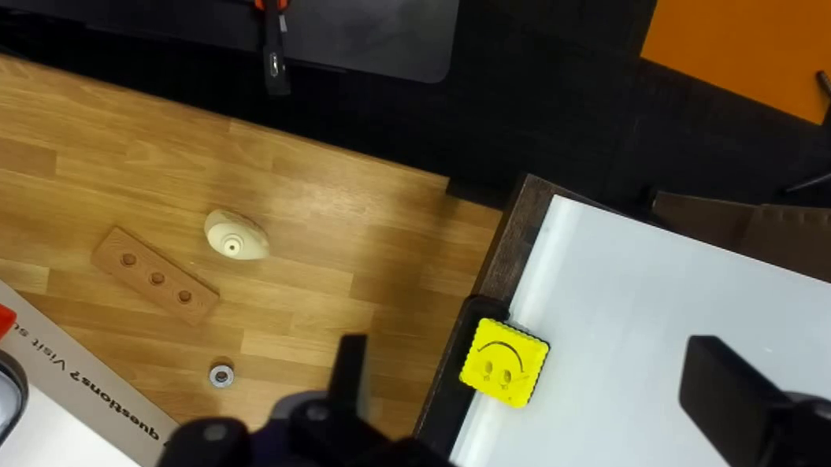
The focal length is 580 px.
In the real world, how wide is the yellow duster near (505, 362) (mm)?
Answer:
52mm
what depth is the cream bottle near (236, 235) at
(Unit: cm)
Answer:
49.3cm
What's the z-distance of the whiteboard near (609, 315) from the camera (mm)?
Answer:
397mm
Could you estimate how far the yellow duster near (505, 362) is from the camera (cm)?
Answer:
41.3cm
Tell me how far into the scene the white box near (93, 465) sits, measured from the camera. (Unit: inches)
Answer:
19.2in
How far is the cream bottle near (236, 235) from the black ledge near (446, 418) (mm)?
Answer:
233mm
